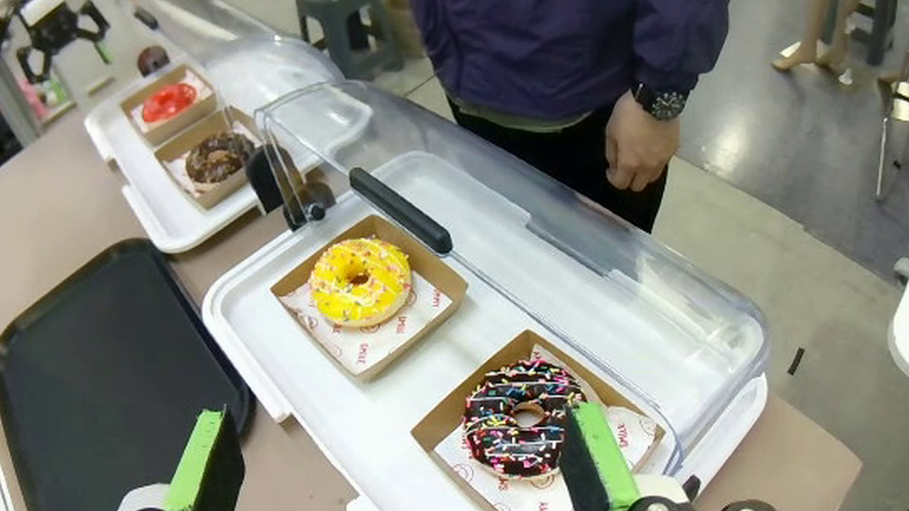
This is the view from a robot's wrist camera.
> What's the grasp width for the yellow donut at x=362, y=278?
approx. 9.3 centimeters
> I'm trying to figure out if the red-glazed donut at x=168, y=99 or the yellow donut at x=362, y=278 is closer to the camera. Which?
the yellow donut
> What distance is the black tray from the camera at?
approx. 56.1 centimeters
